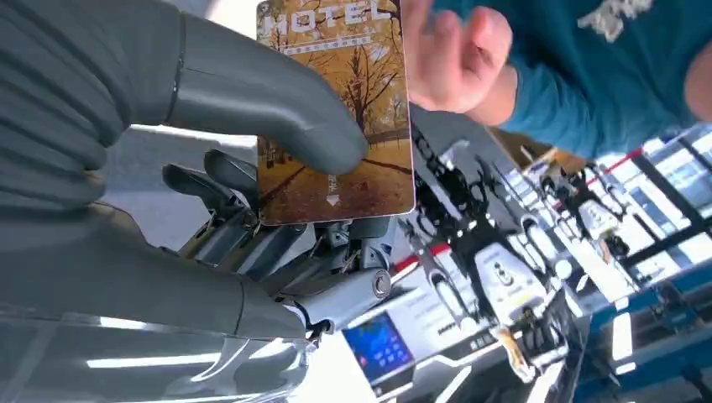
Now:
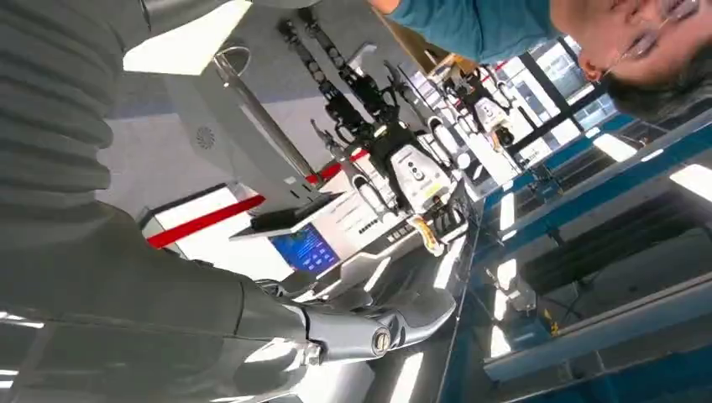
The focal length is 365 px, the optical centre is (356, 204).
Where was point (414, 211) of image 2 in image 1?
[499, 321]
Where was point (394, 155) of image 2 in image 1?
[478, 254]
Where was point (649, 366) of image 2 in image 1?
out of view
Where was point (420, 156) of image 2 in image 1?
[509, 258]
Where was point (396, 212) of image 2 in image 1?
[477, 319]
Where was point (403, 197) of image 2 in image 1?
[486, 303]
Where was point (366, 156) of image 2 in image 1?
[447, 252]
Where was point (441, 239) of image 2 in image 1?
[531, 361]
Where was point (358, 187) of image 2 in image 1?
[435, 284]
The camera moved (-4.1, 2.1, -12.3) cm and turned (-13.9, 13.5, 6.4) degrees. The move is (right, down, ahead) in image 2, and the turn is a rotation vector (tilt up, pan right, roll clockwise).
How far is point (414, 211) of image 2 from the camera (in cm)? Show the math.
In image 1: (499, 321)
Lens distortion: small
Without the rotation = (499, 321) rotated by (13.9, -13.5, -6.4) degrees = (409, 214)
Disparity in x = 409 - 414 = -5 px, too small to triangulate
Estimated depth ~ 217.5 cm
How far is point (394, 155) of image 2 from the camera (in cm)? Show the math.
In image 1: (478, 254)
Lens distortion: small
Without the rotation = (478, 254) rotated by (13.9, -13.5, -6.4) degrees = (387, 156)
Disparity in x = 387 - 394 = -7 px, too small to triangulate
Estimated depth ~ 211.0 cm
